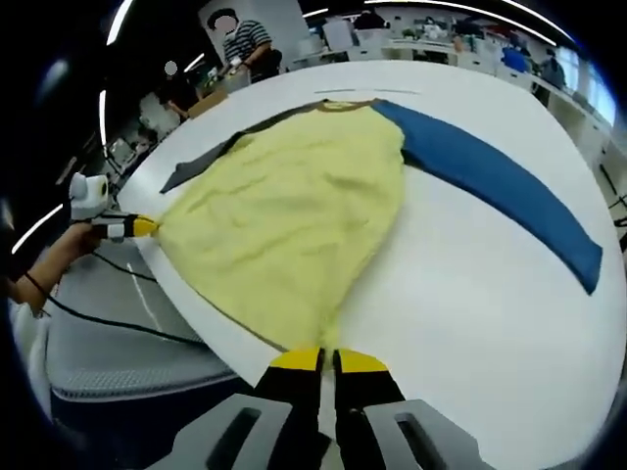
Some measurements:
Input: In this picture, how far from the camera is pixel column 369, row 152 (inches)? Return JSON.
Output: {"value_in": 8.7}
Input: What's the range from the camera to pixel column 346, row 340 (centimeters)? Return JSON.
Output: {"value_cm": 13.6}
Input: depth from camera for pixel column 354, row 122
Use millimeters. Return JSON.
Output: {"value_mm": 279}
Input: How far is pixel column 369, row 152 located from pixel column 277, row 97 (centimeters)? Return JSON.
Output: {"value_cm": 54.5}
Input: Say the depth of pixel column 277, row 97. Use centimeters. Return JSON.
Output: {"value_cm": 53.4}
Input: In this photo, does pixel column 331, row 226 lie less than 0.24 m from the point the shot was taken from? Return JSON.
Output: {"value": true}
